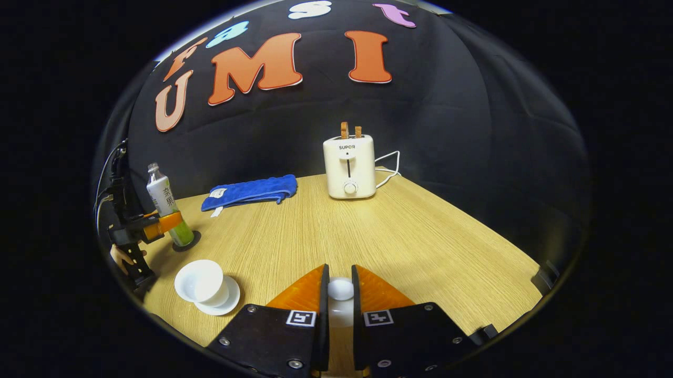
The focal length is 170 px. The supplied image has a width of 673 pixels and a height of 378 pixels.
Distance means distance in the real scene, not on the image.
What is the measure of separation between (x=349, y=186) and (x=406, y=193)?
16.7cm

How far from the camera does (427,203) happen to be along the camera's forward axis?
374 millimetres

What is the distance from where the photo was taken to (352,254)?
25.1cm

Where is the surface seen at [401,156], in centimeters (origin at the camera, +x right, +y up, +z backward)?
(29.8, 19.5, -71.1)

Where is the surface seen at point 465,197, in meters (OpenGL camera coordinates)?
(0.604, -0.018, -0.620)

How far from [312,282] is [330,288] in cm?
1.5

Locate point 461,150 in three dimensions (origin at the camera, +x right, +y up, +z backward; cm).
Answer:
(54.5, 21.5, -56.4)

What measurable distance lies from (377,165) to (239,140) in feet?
1.938

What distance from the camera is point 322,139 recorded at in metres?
0.614

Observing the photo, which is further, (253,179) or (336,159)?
(253,179)

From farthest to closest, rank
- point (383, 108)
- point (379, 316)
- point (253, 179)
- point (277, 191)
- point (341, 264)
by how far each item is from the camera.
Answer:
point (253, 179) → point (383, 108) → point (277, 191) → point (341, 264) → point (379, 316)

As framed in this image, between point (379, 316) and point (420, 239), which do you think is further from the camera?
point (420, 239)

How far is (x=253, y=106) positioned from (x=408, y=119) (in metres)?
0.634

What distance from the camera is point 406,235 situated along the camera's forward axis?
10.79 inches

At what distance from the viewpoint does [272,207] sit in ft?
1.517

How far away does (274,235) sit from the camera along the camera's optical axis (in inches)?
12.62

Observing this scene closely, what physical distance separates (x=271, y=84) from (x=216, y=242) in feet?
1.942

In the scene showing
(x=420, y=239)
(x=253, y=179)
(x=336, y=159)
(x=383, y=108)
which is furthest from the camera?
(x=253, y=179)

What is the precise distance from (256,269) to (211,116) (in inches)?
25.76

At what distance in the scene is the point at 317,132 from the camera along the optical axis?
59.4cm

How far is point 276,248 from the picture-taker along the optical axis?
280mm

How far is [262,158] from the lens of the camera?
0.605 meters
